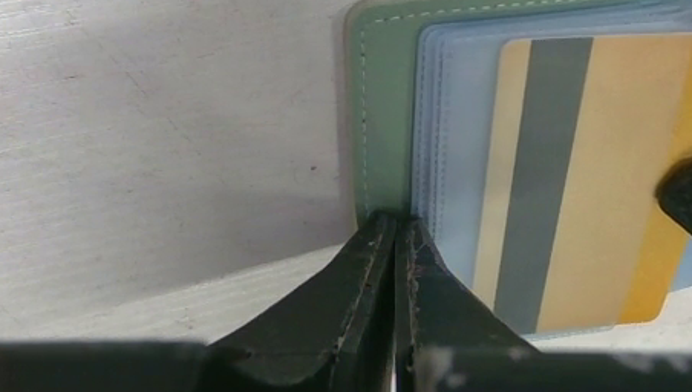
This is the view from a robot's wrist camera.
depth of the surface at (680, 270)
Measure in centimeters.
~19.0 cm
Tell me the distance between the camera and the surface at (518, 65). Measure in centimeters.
~12.8 cm
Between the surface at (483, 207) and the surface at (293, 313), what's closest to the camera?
the surface at (293, 313)
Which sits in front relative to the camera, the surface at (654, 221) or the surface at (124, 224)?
the surface at (124, 224)
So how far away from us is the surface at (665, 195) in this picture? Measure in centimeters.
~14.7 cm
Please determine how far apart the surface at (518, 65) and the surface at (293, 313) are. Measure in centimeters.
~7.0 cm
